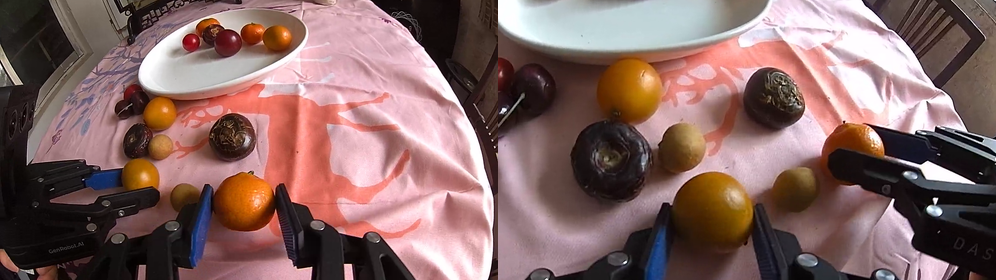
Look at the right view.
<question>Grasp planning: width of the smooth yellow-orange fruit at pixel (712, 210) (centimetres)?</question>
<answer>Roughly 3.4 centimetres.</answer>
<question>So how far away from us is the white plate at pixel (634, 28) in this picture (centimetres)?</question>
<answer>Estimated at 18.3 centimetres.</answer>
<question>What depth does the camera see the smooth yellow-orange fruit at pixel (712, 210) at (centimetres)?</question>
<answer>Roughly 10.0 centimetres from the viewpoint.</answer>
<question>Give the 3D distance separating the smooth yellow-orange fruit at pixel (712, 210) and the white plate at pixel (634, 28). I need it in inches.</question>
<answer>6.0 inches</answer>
